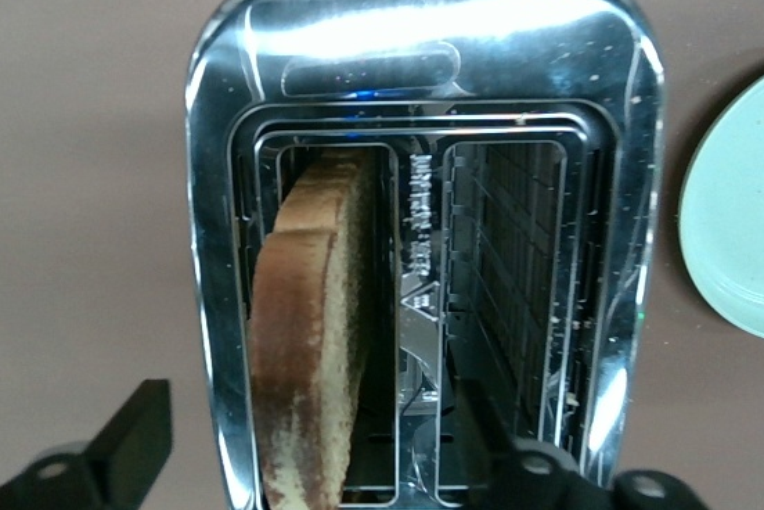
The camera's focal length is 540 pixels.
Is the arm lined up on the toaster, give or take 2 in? no
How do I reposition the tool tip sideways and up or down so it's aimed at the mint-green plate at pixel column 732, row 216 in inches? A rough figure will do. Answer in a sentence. Translate 10 in to the right and 1 in up.
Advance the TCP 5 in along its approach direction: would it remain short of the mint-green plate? yes
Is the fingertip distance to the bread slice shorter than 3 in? yes
